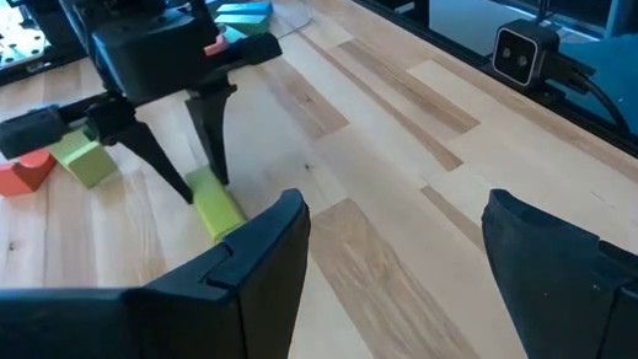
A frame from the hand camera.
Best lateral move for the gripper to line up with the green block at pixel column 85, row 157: left.
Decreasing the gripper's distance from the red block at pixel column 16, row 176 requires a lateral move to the left.
